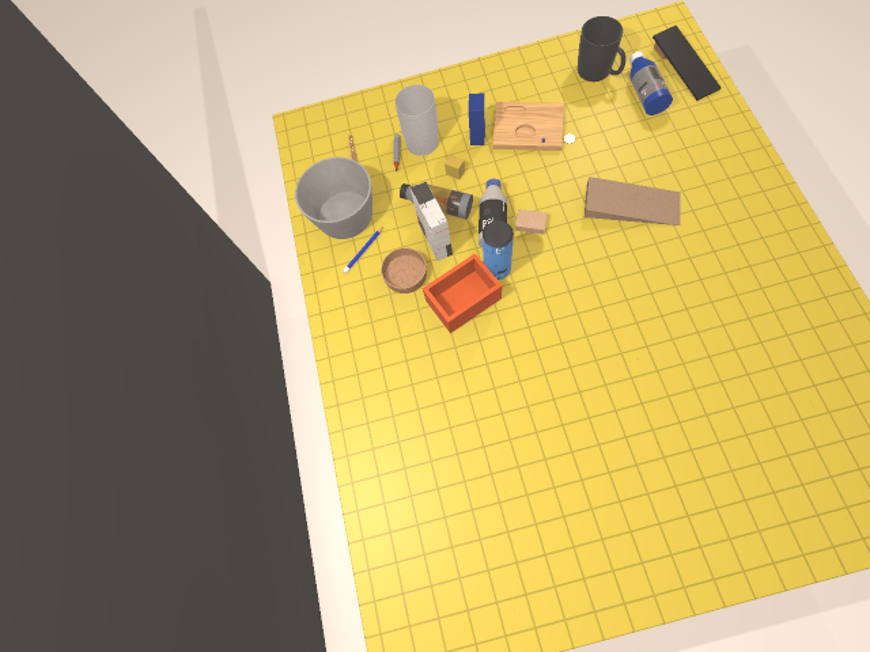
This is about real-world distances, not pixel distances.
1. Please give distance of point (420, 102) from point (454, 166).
6.1 inches
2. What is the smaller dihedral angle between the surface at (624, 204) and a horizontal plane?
9 deg
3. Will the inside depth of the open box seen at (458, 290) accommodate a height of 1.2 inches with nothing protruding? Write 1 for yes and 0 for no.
1
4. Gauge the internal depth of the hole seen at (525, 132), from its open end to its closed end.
0.3 inches
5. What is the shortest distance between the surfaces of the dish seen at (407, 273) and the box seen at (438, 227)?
0.9 inches
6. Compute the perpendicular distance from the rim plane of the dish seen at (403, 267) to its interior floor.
1.0 inches
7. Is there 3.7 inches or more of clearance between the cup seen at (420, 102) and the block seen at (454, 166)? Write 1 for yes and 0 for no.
0
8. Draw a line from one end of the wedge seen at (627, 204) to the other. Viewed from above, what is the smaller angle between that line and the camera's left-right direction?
10 deg
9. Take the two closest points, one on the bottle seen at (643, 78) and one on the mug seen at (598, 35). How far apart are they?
0.7 inches
